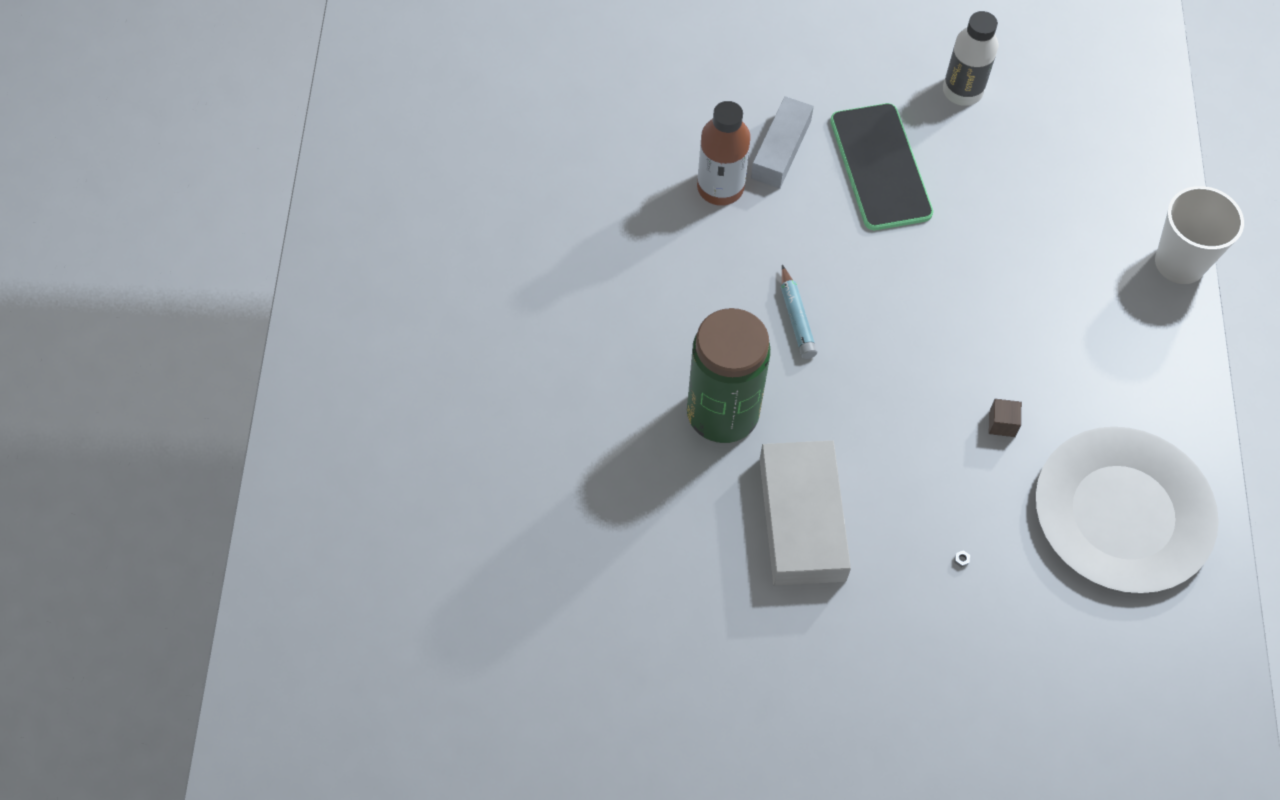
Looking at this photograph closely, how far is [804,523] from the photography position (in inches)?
61.33

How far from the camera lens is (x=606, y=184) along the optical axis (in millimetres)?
1774

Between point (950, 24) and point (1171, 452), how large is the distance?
1.862 feet

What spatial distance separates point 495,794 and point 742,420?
41.6 centimetres

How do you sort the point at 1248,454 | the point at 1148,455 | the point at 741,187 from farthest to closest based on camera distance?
the point at 1248,454
the point at 741,187
the point at 1148,455

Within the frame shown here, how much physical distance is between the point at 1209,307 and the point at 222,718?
1055 millimetres

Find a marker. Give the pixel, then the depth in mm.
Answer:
[798,316], 1683 mm

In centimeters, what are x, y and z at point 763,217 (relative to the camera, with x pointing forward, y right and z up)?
(175.8, 13.0, 19.2)

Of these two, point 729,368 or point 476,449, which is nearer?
point 729,368

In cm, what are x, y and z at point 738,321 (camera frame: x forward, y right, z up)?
(152.6, 9.0, 7.2)

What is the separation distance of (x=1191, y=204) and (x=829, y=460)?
474 mm

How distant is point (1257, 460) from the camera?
255.7 centimetres

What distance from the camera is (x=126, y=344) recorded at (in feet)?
8.587

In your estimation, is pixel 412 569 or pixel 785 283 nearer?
pixel 412 569

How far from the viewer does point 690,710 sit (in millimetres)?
1507

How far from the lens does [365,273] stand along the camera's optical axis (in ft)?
5.632

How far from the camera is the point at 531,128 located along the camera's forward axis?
1.806m

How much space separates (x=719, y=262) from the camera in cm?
173.1
